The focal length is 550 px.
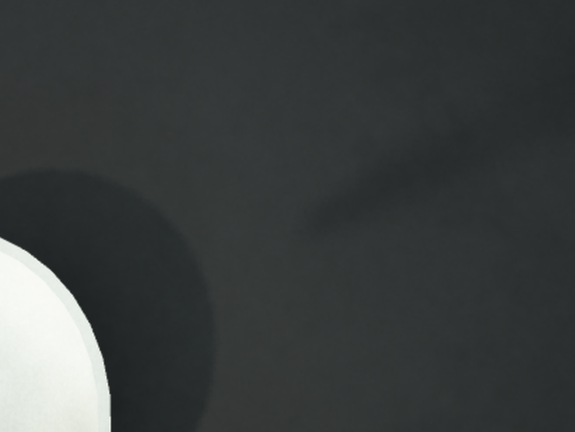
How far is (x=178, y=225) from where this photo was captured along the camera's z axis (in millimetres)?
160

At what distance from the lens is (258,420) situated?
0.155m

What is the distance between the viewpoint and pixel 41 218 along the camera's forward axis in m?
0.157

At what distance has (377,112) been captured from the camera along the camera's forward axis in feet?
0.553

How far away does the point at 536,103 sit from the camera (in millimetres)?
172

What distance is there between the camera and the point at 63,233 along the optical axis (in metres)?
0.157

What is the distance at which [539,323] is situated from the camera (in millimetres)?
164

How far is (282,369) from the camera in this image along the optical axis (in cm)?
15.7
